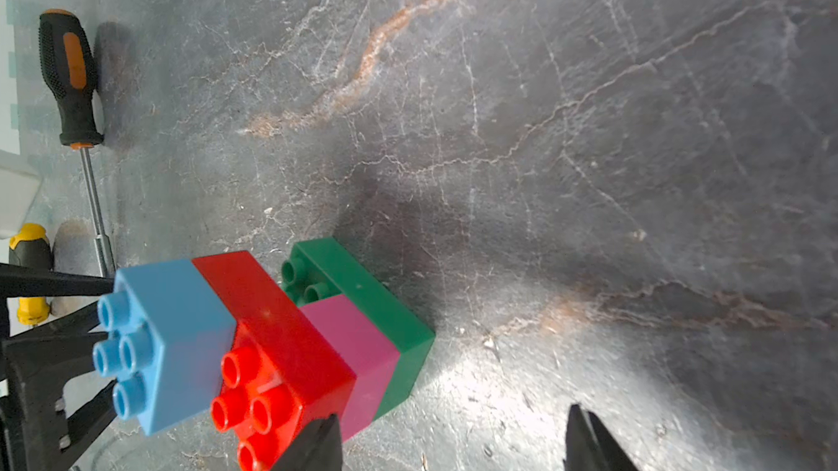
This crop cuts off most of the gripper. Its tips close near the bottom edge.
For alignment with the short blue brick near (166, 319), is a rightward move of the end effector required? No
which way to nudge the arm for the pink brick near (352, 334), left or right Left
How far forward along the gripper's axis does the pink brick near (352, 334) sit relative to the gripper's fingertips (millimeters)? Approximately 42 mm
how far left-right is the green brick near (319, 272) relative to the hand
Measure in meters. Left by 0.053 m
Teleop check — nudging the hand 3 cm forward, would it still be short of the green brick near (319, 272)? Yes
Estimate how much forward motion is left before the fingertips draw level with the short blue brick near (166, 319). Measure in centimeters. Approximately 2.5 cm
